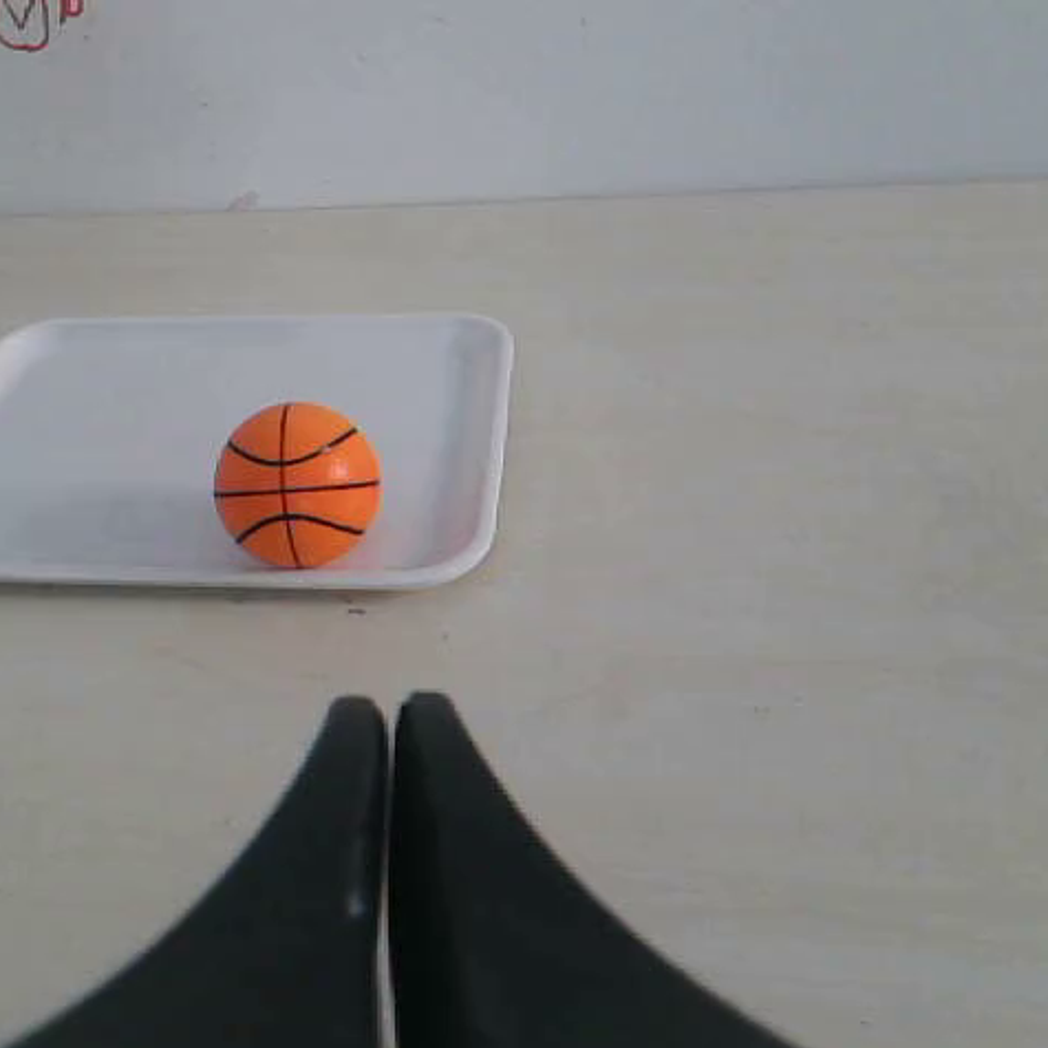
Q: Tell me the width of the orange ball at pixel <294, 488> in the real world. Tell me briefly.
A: Just about 58 mm.
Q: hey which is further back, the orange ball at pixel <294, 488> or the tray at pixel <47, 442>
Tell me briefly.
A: the tray
